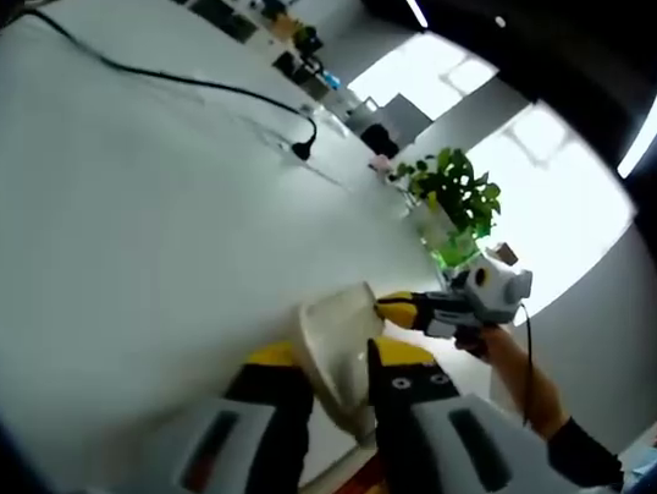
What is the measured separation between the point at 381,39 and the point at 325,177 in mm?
4576

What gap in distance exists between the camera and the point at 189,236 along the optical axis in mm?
158

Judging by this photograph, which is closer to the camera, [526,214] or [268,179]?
[268,179]

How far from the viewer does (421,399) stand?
0.223 ft

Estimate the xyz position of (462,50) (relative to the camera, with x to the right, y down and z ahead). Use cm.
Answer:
(185.8, -273.5, 244.3)

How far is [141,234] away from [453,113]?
324.1cm

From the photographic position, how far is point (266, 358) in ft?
0.336

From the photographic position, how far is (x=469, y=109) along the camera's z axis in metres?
2.354

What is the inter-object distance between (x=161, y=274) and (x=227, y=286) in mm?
48

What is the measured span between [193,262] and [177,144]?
118 mm

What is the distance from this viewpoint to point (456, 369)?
15.64 inches

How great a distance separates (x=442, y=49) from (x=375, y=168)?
3.385 metres

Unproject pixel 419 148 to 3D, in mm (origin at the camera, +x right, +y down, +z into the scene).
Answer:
(1063, -1145, 2715)

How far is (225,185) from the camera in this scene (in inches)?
8.53

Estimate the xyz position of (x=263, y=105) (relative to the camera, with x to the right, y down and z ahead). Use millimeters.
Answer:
(-125, -257, 412)

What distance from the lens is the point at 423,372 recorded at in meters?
0.083

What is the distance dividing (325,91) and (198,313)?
3352 millimetres

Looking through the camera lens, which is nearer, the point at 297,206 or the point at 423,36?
the point at 297,206

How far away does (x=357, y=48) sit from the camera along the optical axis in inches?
141.08

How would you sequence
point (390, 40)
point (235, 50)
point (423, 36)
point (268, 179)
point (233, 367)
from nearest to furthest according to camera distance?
1. point (233, 367)
2. point (268, 179)
3. point (235, 50)
4. point (423, 36)
5. point (390, 40)

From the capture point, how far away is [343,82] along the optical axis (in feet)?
11.923

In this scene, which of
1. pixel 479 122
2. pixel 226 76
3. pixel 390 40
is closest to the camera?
pixel 226 76

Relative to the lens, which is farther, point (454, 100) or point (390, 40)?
point (390, 40)
